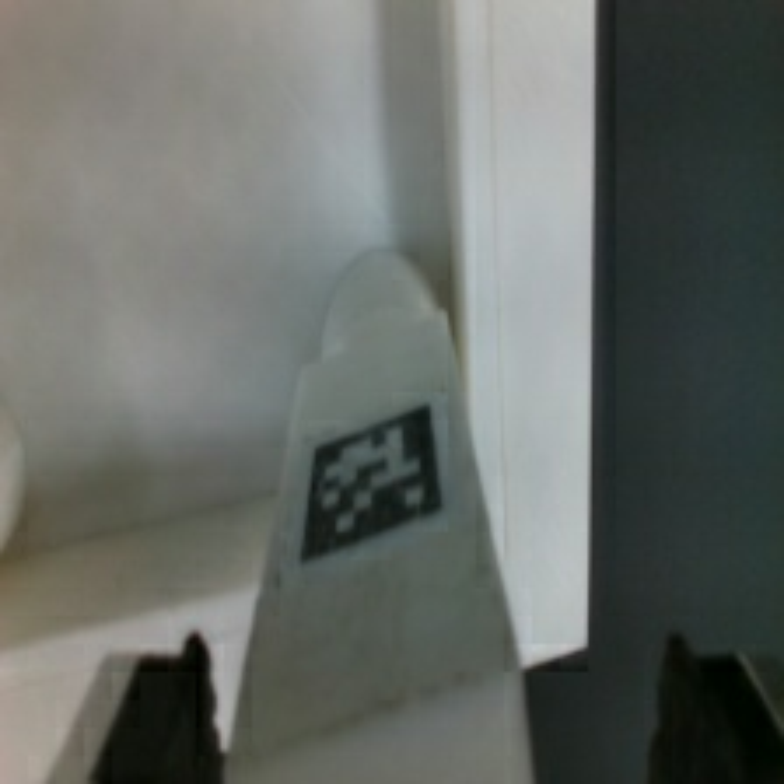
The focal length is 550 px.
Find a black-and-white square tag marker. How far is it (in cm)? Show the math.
Position in the image: (383, 477)
Endpoints: (308, 504), (436, 457)
Apparent span = √((436 − 308)² + (504 − 457)²) = 136 px
Physical span ≈ 2.1 cm
Depth = focal length × physical span / apparent span = 550 × 2.1 / 136 = 8.5 cm
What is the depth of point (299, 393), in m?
0.113
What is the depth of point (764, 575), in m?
0.177
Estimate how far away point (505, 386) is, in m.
0.127
